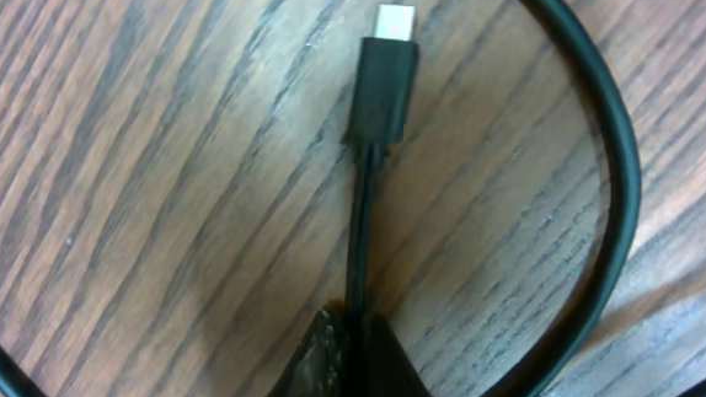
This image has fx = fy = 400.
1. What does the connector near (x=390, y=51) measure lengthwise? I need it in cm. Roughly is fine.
3
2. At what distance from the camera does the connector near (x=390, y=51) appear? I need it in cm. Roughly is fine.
8
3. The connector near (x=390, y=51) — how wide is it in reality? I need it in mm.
12
